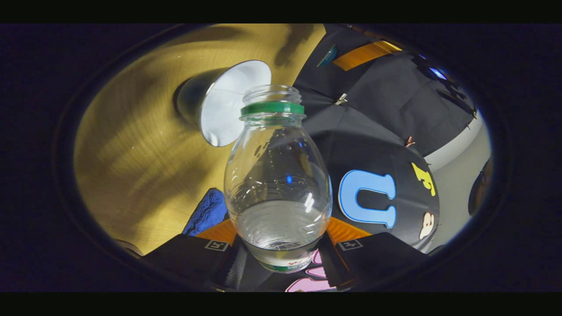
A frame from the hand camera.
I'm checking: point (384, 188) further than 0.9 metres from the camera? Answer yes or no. No.
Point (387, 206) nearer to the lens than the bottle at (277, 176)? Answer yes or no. No.
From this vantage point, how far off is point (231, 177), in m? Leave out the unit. 0.074
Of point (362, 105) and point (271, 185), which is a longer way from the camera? point (362, 105)
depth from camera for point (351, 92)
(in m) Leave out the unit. 0.465
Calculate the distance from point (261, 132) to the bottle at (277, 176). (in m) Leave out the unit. 0.028
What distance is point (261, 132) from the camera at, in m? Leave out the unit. 0.072
